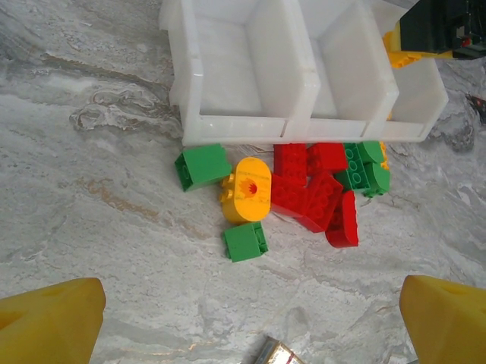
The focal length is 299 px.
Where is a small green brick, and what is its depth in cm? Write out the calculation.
Pixel: (244, 241)
Edge pixels: (240, 225), (249, 259)
Span in pixels = √((249 − 240)² + (259 − 225)²) = 35 px
True span ≈ 3.2 cm
Distance = focal length × true span / span in pixels = 299 × 3.2 / 35 = 27.3 cm
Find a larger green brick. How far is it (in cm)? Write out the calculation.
Pixel: (202, 165)
Edge pixels: (177, 172), (226, 158)
Span in pixels = √((226 − 177)² + (172 − 158)²) = 51 px
True span ≈ 4.9 cm
Distance = focal length × true span / span in pixels = 299 × 4.9 / 51 = 28.7 cm
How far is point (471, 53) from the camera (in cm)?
32.1
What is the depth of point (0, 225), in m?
0.217
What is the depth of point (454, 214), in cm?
47.5
